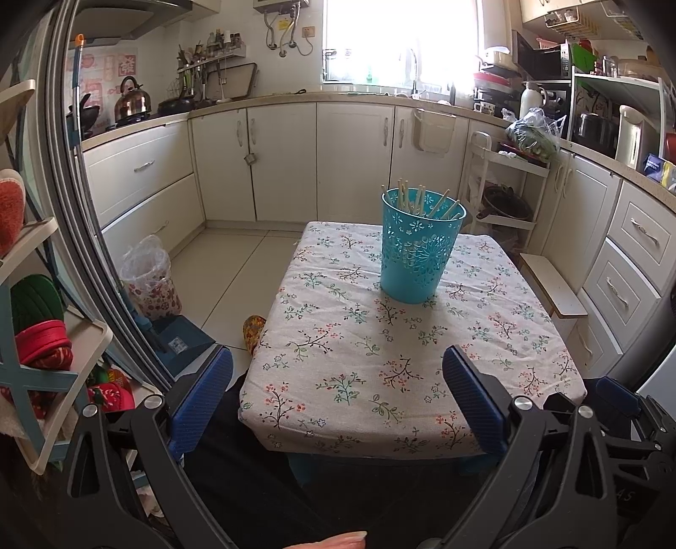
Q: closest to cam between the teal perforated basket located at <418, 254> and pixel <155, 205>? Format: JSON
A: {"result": "teal perforated basket located at <418, 254>"}
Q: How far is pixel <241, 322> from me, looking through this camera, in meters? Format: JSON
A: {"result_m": 0.946}
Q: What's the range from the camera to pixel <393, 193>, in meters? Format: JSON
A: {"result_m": 0.408}
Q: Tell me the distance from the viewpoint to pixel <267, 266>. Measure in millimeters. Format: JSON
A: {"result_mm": 1242}
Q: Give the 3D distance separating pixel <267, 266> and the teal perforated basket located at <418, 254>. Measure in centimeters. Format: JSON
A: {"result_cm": 99.8}
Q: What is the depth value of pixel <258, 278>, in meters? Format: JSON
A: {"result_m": 1.166}
